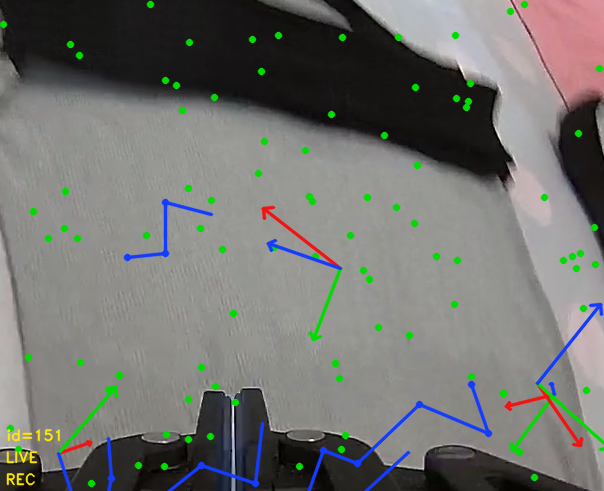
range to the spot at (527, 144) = 66.8cm.
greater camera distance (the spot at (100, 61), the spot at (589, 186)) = The spot at (589, 186).
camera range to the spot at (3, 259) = 24.9cm.
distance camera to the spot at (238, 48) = 40.5cm.
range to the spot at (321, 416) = 30.9cm.
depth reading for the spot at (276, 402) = 29.5cm.
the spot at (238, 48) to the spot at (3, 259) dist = 21.6cm.
